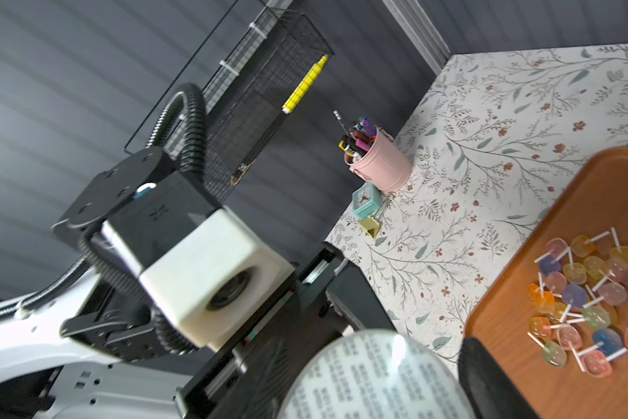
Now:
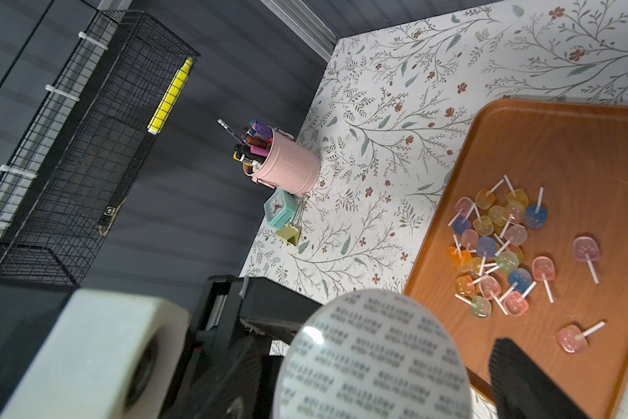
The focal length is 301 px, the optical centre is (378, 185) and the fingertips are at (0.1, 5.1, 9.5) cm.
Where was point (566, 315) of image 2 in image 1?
out of view
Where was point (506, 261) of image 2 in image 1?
[594, 317]
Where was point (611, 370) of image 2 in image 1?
out of view
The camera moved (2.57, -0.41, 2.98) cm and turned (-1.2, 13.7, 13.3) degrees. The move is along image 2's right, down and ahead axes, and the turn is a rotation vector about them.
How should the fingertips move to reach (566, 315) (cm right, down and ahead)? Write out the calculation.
In image 1: out of view, so can't triangulate
Depth by eye ≈ 28.4 cm
Right of the camera ≈ 17.8 cm
Down from the camera ≈ 11.4 cm
Offset = (right, down, depth) - fingertips = (17.8, 11.4, 28.4) - (0.1, 5.1, 9.5) = (17.7, 6.3, 18.9) cm
Is that point where the fingertips would close? no
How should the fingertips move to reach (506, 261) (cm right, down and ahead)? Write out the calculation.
In image 1: (594, 317)
Lens distortion: small, but non-square pixels can throw off triangulation
Depth by eye ≈ 32.5 cm
Right of the camera ≈ 13.9 cm
Down from the camera ≈ 7.7 cm
Offset = (right, down, depth) - fingertips = (13.9, 7.7, 32.5) - (0.1, 5.1, 9.5) = (13.8, 2.6, 23.0) cm
Is that point where the fingertips would close? no
